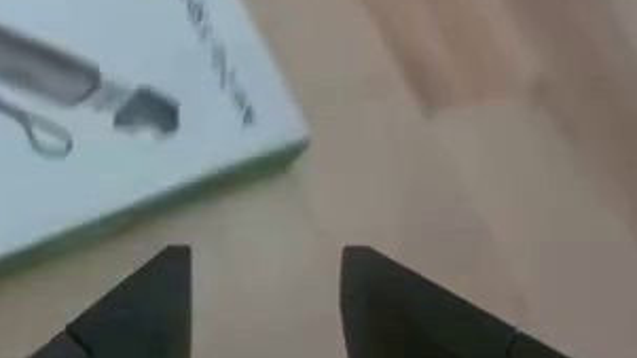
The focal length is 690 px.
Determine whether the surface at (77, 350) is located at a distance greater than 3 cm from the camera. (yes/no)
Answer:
Yes.
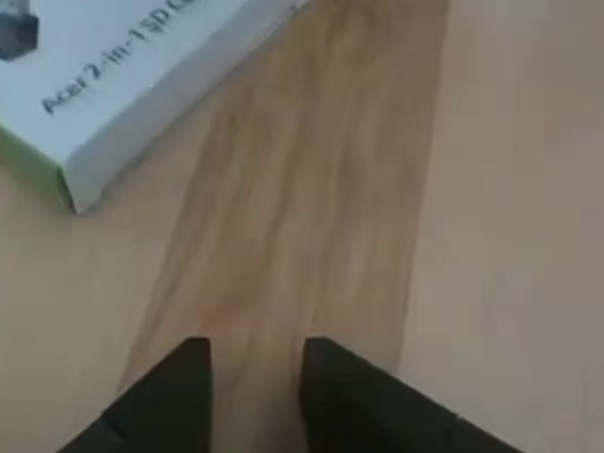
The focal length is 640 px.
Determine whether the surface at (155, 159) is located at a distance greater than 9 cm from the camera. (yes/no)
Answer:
Yes.
